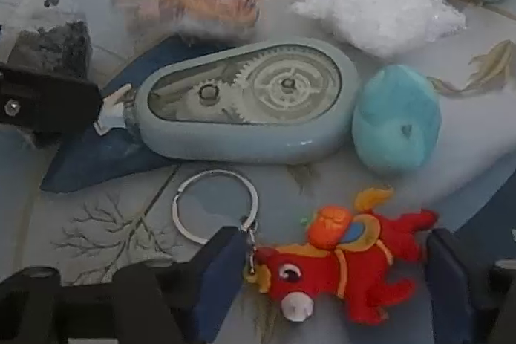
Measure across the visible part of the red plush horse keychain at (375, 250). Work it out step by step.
Actual span ≈ 5.2 cm
Opposite edges: (280, 308), (436, 214)
Apparent span = √((436 − 280)² + (308 − 214)²) = 182 px
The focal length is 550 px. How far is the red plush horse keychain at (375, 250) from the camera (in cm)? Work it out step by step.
Depth = focal length × actual span / apparent span = 550 × 5.2 / 182 = 15.7 cm
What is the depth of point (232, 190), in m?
0.186
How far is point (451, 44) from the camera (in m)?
0.231
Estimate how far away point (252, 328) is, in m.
0.156
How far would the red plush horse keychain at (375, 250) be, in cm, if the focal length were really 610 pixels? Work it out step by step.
Depth = focal length × actual span / apparent span = 610 × 5.2 / 182 = 17.4 cm
